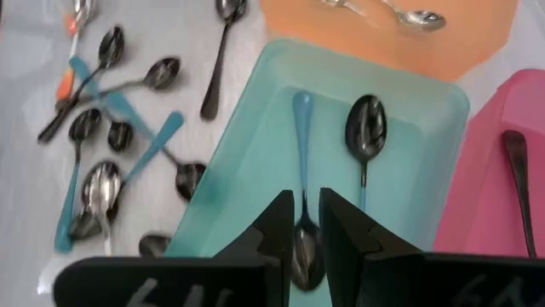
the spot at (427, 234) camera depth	9.7 inches
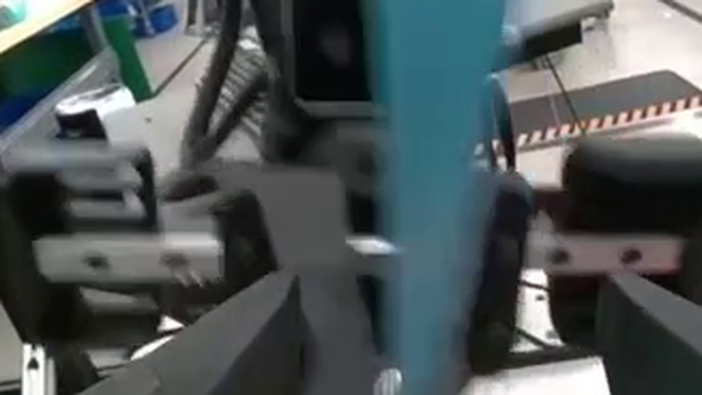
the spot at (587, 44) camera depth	154.8 inches
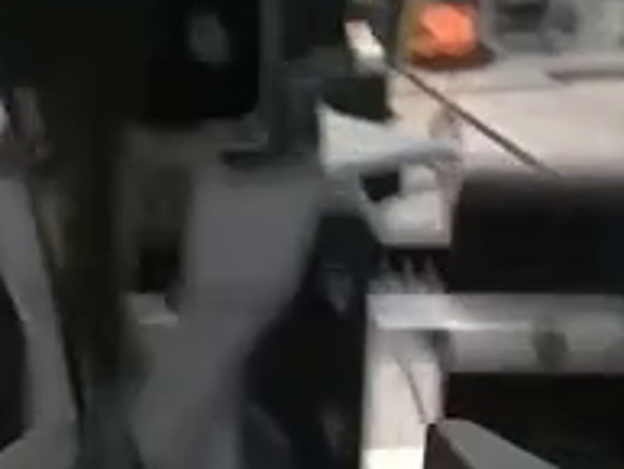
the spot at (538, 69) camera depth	232.1 inches
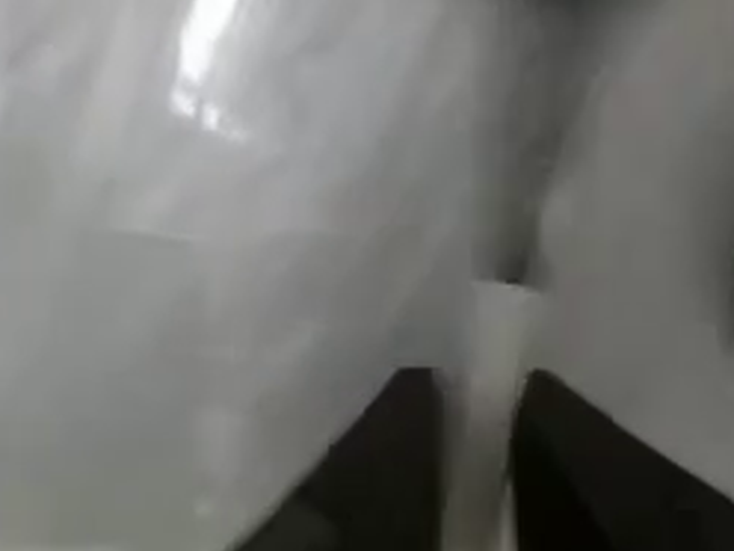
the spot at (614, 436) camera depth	3.4 inches
